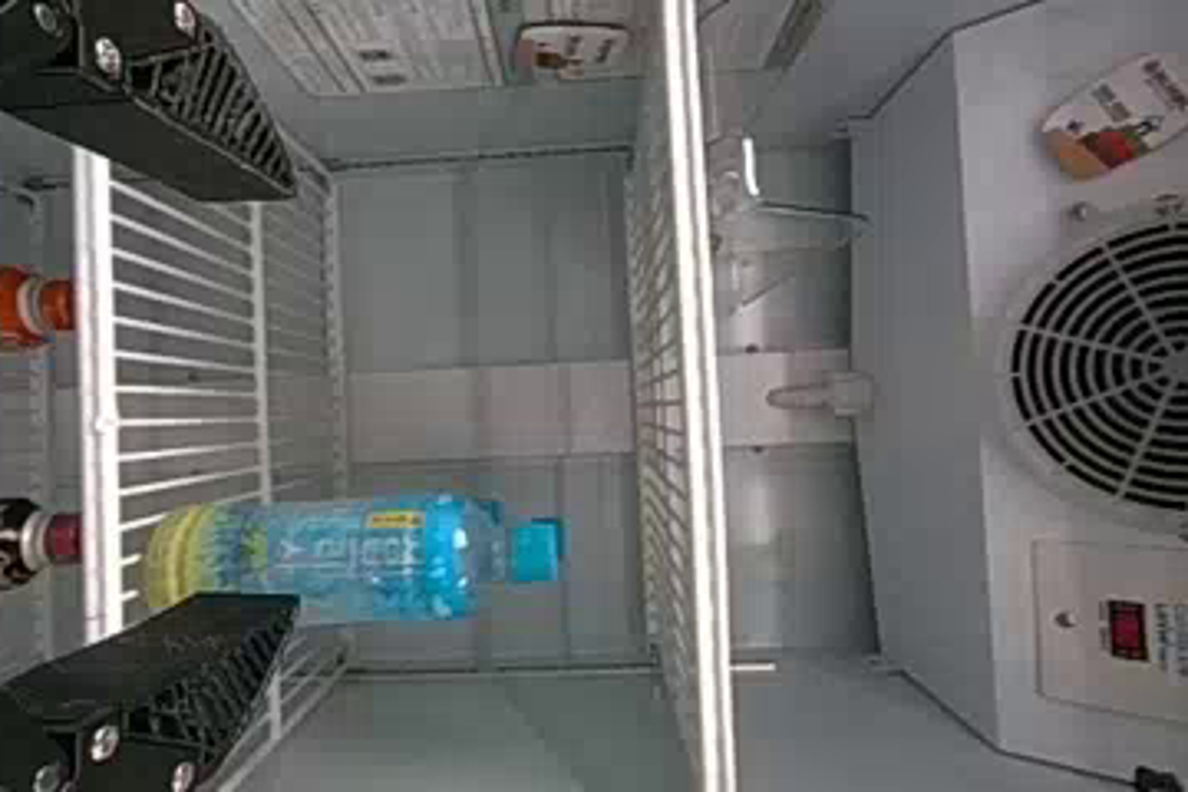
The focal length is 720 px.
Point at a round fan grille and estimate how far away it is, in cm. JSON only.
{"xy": [1123, 364], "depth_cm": 39.3}
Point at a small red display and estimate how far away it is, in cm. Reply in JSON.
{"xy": [1123, 612], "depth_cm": 40.6}
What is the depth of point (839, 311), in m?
0.65
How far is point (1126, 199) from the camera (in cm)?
40.8
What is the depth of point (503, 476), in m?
0.67
